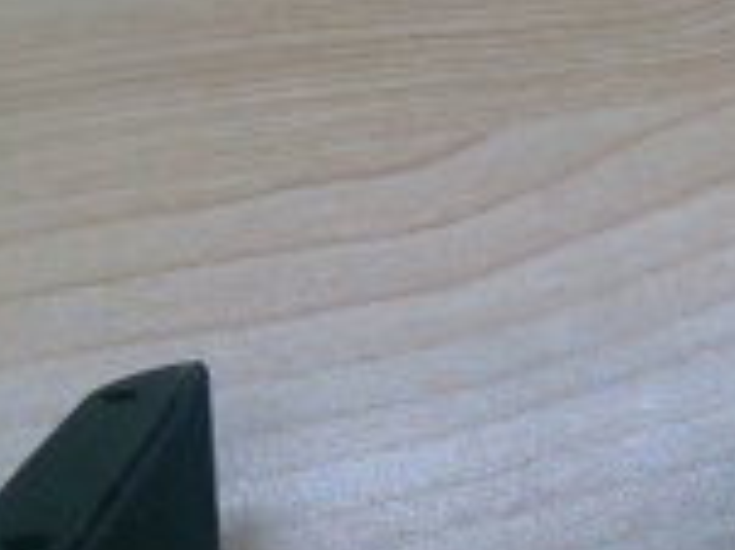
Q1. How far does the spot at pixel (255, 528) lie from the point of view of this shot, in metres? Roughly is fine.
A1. 0.11 m

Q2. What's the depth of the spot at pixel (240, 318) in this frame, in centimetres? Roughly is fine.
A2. 13 cm

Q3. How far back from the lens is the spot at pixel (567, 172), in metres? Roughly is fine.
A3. 0.14 m

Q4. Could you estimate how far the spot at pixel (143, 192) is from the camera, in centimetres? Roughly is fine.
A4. 14 cm

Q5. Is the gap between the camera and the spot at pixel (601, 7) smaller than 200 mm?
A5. yes

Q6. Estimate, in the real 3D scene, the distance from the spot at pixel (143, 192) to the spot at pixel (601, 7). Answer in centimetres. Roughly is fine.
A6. 7 cm

